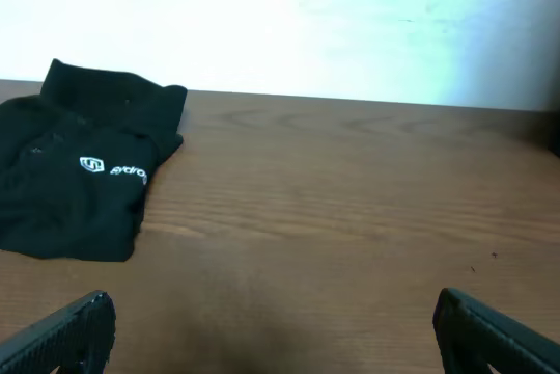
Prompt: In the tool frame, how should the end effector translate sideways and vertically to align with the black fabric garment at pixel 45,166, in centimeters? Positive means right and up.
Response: [-21.6, -5.2]

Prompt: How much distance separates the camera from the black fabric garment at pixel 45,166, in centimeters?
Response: 32.4

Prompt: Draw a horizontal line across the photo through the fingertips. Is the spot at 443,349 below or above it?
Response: below

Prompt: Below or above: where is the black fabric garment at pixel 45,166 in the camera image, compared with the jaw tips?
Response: above

